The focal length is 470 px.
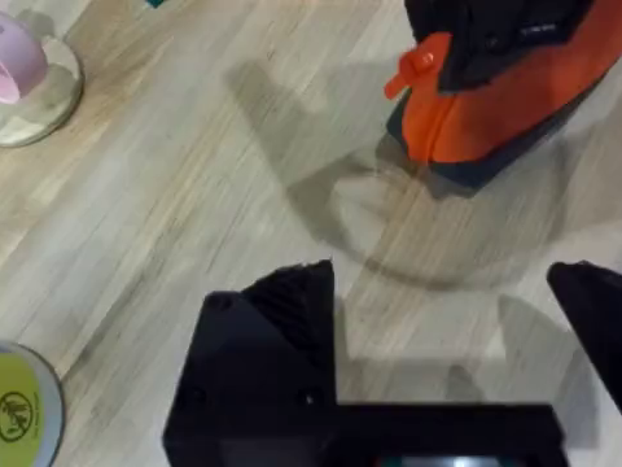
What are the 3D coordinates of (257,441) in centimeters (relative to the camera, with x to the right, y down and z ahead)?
(-1.3, 4.9, 11.3)

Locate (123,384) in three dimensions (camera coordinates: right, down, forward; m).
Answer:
(-0.121, 0.098, 0.311)

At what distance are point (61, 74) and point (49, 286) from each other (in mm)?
169

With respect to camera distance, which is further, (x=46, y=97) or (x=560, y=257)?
(x=46, y=97)

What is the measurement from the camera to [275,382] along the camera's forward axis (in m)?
0.131

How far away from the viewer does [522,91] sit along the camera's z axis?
25.6cm

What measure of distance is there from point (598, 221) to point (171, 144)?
301mm

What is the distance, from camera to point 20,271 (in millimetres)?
348

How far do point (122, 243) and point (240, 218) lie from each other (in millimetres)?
86

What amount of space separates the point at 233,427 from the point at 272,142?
0.256 metres

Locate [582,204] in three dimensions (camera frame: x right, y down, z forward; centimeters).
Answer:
(17.6, -1.9, 29.8)

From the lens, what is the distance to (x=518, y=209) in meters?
0.304

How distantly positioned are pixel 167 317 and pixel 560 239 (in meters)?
0.261

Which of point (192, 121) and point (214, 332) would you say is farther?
point (192, 121)

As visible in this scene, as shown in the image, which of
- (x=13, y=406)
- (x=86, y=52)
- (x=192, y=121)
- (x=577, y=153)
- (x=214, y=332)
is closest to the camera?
(x=214, y=332)

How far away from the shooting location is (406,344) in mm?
290

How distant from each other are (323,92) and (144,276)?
0.185m

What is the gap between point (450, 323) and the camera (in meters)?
0.289

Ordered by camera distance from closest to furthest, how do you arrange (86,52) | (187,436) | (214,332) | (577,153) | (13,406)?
1. (187,436)
2. (214,332)
3. (13,406)
4. (577,153)
5. (86,52)

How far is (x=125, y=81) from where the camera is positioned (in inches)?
15.20

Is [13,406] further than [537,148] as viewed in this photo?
No

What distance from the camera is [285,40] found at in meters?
0.374

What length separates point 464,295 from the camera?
0.293 m
